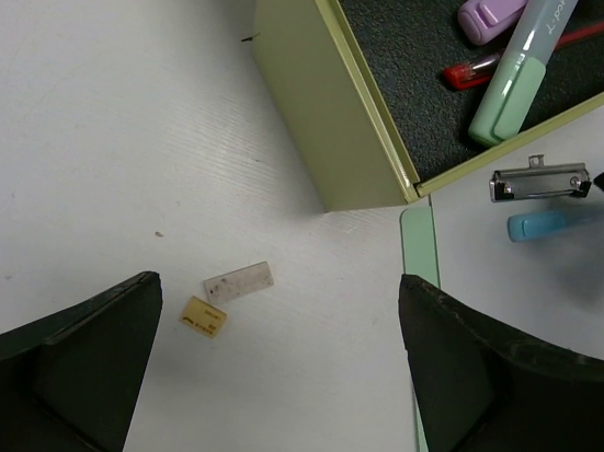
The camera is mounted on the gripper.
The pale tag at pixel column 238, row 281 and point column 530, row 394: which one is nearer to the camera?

Point column 530, row 394

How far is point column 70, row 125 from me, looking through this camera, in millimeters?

337 mm

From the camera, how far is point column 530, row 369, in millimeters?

68 mm

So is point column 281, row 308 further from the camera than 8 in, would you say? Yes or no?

Yes

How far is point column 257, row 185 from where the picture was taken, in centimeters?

36.2 cm

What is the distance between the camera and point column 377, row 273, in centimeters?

37.9 cm

